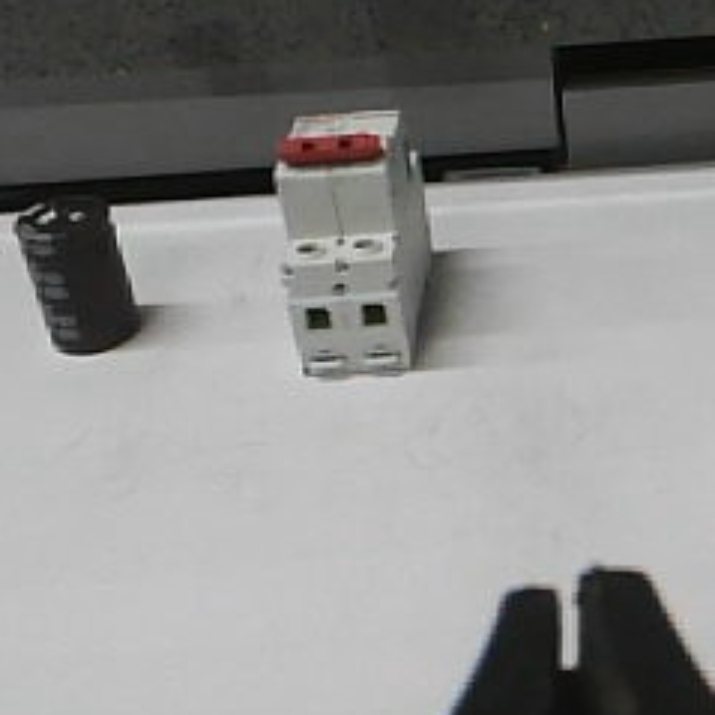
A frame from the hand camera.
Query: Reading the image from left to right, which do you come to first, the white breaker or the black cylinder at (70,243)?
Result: The black cylinder.
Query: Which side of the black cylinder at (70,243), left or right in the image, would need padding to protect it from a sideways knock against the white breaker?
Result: Right.
